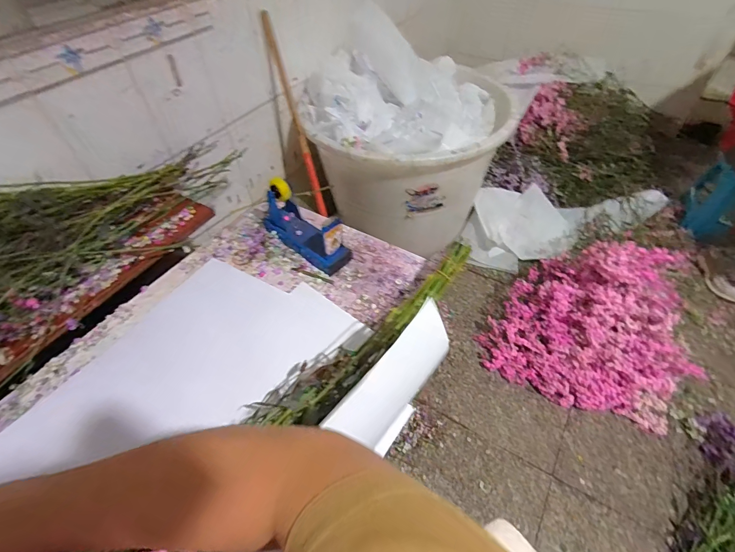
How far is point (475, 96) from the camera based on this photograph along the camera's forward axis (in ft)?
4.30

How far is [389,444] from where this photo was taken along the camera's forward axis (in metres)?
0.49

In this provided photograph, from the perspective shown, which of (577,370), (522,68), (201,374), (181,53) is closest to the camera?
(201,374)

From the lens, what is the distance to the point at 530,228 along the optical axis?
5.285 ft

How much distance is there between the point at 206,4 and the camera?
0.97 meters

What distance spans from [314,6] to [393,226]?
0.82m

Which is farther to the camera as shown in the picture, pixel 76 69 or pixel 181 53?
pixel 181 53

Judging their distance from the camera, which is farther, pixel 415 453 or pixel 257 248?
pixel 415 453

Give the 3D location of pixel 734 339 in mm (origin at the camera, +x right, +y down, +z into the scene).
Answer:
(1310, 227, 1305)

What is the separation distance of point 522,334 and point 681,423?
51.9cm

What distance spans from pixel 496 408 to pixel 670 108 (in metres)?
2.10

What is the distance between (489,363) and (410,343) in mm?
917

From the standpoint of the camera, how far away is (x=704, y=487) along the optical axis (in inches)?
38.92

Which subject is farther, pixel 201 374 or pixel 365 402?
pixel 201 374

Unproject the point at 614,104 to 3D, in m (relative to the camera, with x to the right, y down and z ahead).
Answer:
(1.231, -0.857, 1.825)

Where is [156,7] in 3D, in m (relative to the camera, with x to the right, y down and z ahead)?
(-0.509, -0.648, 0.882)

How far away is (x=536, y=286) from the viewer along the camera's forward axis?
125.1cm

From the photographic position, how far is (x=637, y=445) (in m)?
1.06

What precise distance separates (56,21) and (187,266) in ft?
1.90

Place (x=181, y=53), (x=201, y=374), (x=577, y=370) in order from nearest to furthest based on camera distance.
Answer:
(x=201, y=374)
(x=181, y=53)
(x=577, y=370)

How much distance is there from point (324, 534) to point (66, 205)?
85.3cm

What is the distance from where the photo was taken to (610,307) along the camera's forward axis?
40.80 inches

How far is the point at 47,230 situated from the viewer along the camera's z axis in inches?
26.87
